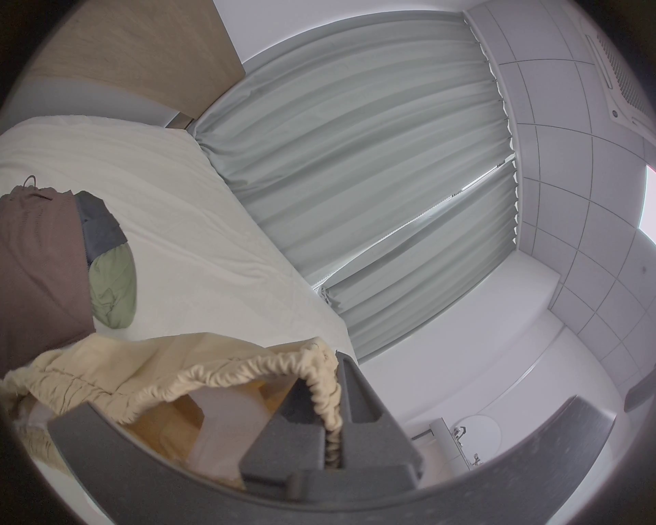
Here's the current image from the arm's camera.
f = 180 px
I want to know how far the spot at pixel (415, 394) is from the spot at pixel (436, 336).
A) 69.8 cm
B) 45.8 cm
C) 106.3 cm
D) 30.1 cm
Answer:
A)
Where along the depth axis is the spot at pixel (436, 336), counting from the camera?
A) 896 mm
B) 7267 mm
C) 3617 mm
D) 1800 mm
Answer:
D)
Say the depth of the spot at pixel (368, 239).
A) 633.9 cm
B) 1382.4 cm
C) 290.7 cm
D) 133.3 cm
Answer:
D)
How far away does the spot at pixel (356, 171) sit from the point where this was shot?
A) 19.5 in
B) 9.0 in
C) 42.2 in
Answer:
C)
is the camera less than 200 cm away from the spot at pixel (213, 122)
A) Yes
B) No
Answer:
A)
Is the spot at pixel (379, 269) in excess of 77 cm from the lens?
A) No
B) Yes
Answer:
B)
